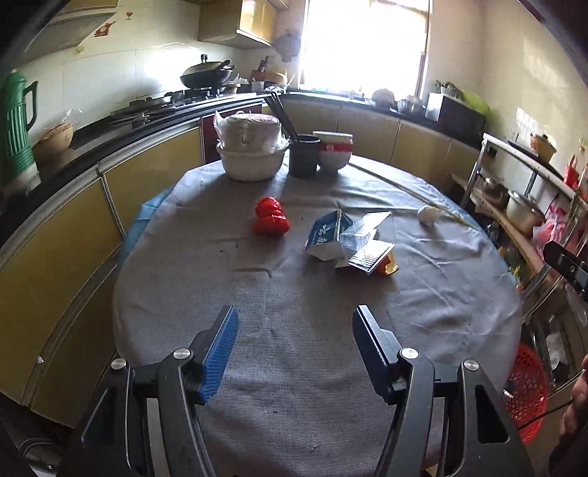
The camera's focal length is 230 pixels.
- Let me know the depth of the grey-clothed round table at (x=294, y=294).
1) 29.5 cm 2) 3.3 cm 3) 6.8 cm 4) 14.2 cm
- 1
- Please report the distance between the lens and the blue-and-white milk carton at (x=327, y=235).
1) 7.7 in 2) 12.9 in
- 2
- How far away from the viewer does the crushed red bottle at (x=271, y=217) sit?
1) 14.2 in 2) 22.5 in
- 1
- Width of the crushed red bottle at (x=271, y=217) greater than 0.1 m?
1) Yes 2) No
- 2
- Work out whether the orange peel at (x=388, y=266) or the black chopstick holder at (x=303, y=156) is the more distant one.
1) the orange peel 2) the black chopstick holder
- 2
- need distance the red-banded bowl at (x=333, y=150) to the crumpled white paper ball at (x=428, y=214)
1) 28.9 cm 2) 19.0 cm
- 1
